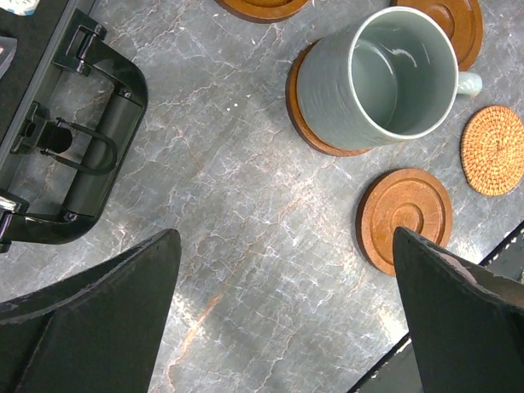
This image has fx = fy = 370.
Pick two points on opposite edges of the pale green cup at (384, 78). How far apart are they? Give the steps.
True size ≈ 12.0 cm
Endpoints: (315, 134), (443, 32)
Size in the image = √((443 - 315)² + (134 - 32)²) = 164 px
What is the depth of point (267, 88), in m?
0.319
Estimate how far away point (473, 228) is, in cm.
41.0
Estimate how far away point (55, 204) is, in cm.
26.9
